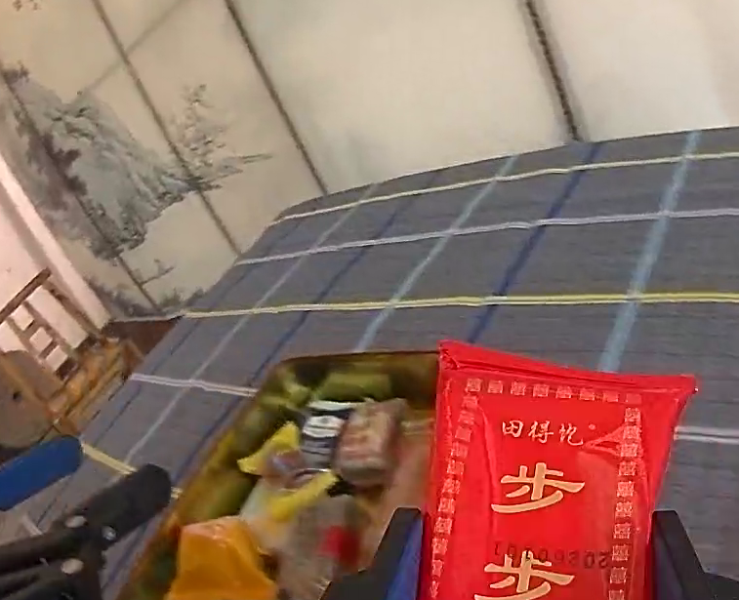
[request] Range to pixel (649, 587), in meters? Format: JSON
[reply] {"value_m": 0.092}
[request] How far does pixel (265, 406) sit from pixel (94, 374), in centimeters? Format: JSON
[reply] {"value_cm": 185.7}
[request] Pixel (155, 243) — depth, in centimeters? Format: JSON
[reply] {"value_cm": 169.3}
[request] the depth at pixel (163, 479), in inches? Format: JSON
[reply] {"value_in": 8.7}
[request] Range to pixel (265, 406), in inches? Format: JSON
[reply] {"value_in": 15.6}
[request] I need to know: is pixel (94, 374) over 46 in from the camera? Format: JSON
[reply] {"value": true}
